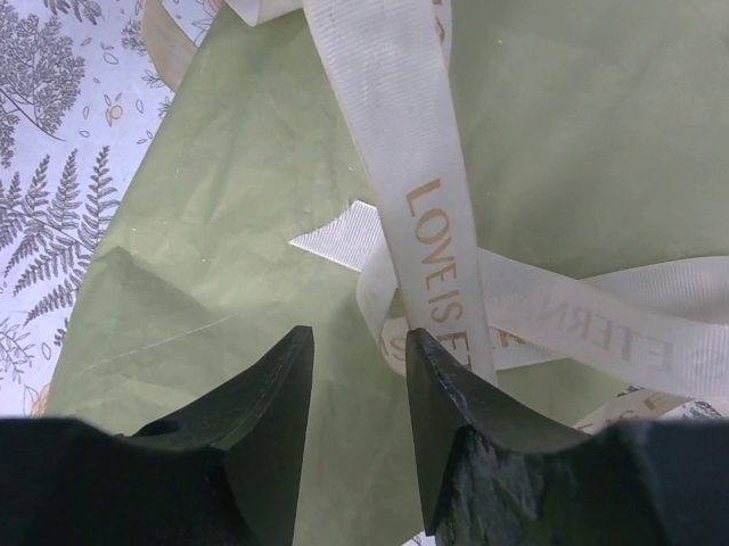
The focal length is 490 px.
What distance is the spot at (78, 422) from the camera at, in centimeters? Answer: 3.5 centimeters.
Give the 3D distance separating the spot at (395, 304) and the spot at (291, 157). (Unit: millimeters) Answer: 69 millimeters.
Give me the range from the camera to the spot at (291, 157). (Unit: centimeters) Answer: 18.3 centimeters.
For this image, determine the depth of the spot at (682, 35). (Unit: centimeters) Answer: 15.3 centimeters.
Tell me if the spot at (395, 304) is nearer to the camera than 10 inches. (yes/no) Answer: Yes.
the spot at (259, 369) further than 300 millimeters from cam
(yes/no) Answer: No.
